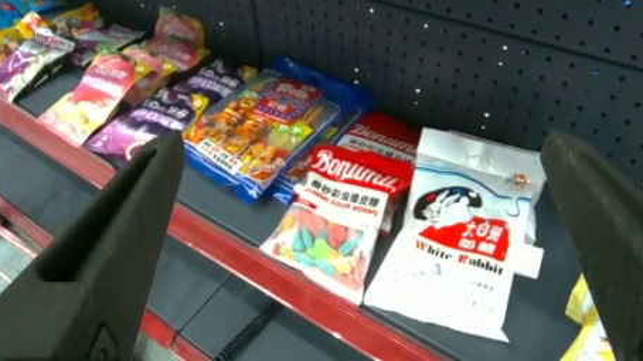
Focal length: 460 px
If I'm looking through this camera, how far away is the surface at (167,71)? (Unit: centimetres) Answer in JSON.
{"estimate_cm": 75.2}

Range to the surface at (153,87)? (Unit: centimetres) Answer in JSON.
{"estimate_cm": 73.6}

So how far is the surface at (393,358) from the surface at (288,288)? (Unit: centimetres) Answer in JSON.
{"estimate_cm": 13.1}

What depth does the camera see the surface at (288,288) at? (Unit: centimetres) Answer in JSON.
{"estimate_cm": 51.7}

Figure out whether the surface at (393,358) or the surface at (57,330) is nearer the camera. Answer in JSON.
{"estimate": "surface at (57,330)"}

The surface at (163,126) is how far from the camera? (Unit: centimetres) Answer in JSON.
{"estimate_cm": 65.0}

